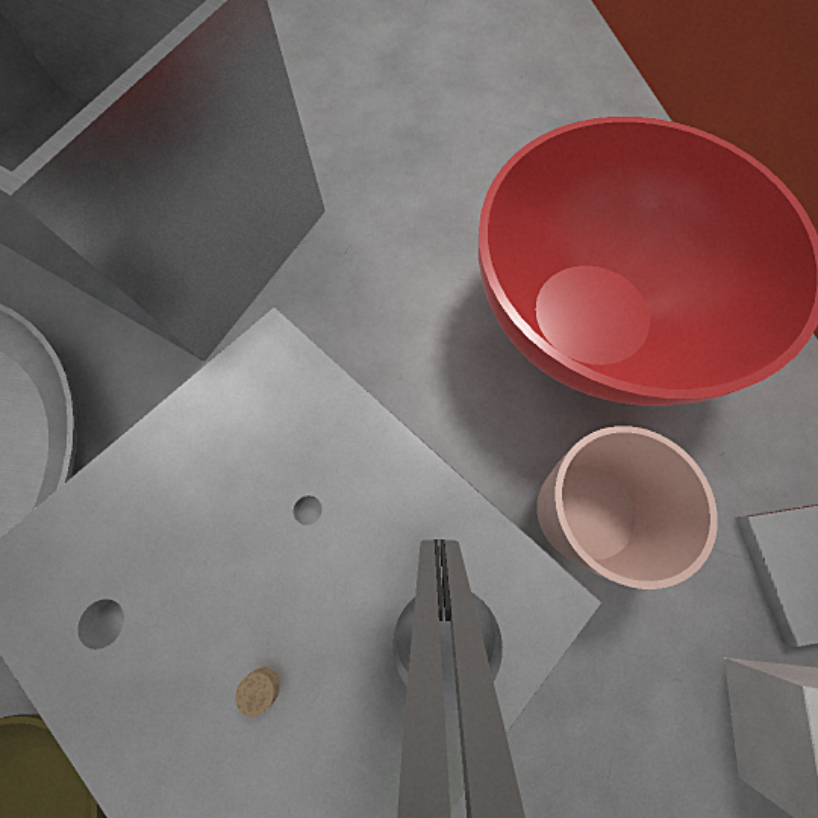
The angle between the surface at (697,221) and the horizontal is 58 degrees.
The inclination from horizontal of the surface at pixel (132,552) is 0 degrees.
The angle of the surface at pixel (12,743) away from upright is 57 degrees.
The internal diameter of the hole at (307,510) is 1.3 centimeters.
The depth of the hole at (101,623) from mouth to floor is 1.1 centimeters.
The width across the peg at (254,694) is 1.5 centimeters.
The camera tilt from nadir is 18 degrees.
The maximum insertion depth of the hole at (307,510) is 0.9 centimeters.
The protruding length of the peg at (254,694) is 0.8 centimeters.
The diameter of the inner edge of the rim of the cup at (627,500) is 6.8 centimeters.
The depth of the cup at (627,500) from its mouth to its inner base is 5.5 centimeters.
